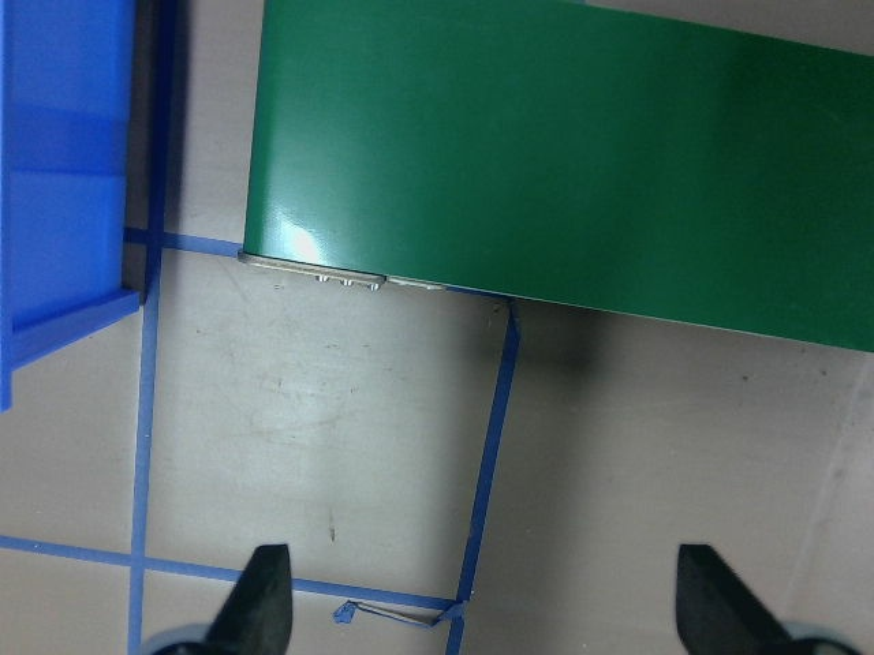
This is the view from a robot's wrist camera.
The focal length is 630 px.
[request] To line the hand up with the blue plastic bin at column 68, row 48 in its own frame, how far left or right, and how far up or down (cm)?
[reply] Go 19.7 cm left and 18.0 cm up.
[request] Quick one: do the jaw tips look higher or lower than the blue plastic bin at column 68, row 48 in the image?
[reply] The jaw tips are lower in the image.
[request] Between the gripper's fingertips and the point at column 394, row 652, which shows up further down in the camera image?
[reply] The point at column 394, row 652 is further down in the camera image.
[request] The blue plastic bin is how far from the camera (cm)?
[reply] About 31.2 cm from the camera.
